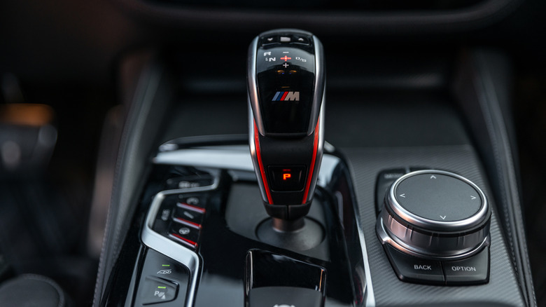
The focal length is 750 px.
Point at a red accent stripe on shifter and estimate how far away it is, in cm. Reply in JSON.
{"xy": [312, 162], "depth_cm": 40.4}
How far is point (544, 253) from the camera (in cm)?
55.0
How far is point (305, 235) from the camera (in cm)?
45.0
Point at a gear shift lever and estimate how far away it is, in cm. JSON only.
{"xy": [286, 121], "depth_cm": 40.0}
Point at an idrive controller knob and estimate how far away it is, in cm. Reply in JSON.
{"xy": [435, 215], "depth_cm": 40.7}
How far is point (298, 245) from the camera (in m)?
0.441
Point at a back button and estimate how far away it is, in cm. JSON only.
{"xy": [415, 268], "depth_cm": 41.9}
